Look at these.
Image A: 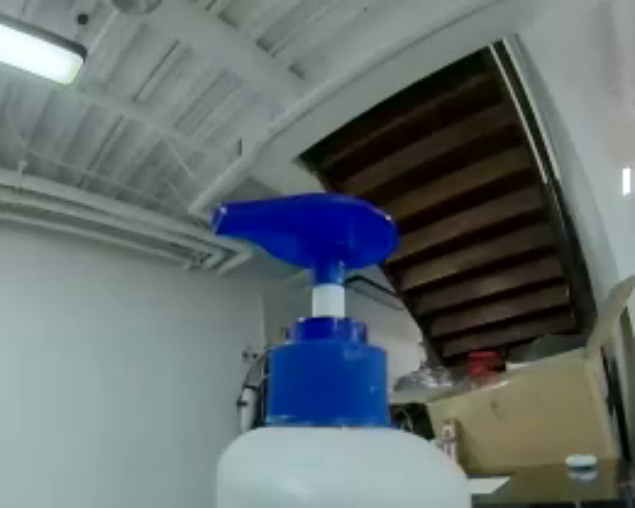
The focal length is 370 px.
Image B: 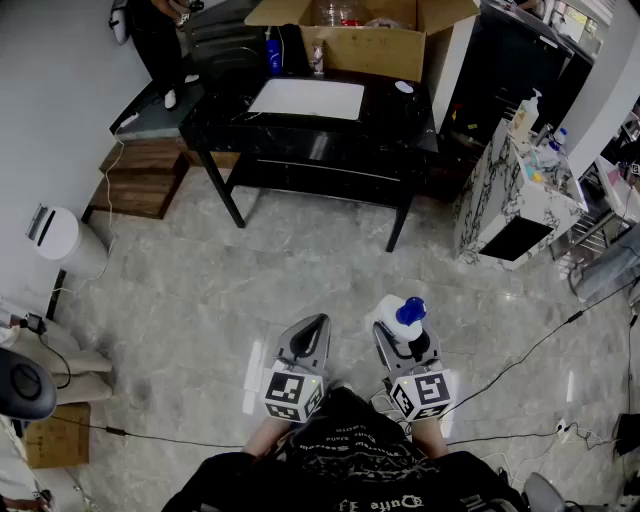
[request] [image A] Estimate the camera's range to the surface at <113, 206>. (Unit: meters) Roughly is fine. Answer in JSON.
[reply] {"result_m": 2.5}
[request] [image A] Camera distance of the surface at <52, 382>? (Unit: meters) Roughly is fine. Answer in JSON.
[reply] {"result_m": 2.0}
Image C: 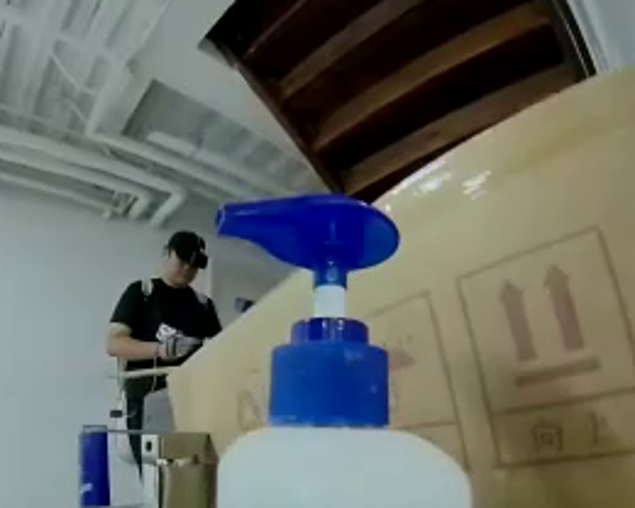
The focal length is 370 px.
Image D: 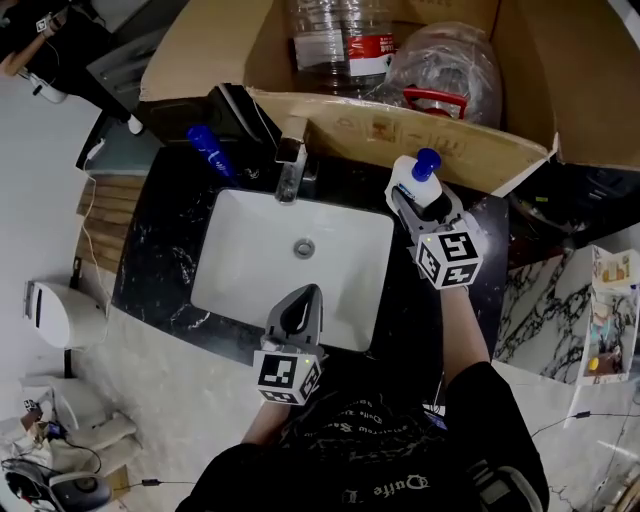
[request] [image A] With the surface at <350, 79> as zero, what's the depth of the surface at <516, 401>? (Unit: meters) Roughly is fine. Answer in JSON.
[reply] {"result_m": -1.0}
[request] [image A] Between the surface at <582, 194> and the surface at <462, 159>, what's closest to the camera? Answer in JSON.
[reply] {"result": "surface at <582, 194>"}
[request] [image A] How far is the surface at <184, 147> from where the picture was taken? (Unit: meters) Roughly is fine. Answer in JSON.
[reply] {"result_m": 2.5}
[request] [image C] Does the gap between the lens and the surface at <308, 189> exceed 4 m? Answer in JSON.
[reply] {"result": false}
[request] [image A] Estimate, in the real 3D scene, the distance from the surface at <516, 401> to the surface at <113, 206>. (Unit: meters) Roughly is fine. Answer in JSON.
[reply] {"result_m": 2.6}
